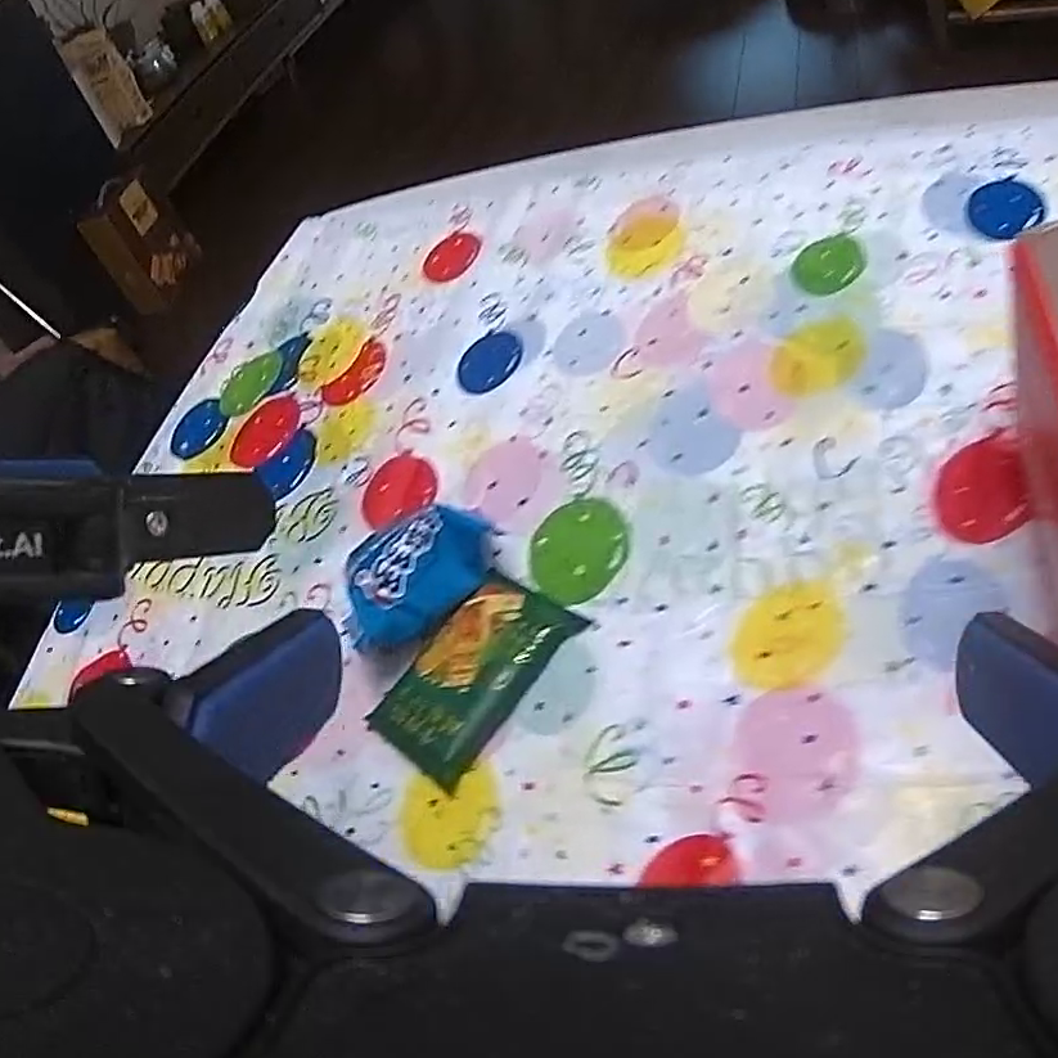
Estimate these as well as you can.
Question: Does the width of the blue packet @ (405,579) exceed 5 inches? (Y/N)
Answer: N

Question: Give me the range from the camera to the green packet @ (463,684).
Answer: ~13.9 inches

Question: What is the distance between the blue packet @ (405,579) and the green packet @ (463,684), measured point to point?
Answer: ~1.9 inches

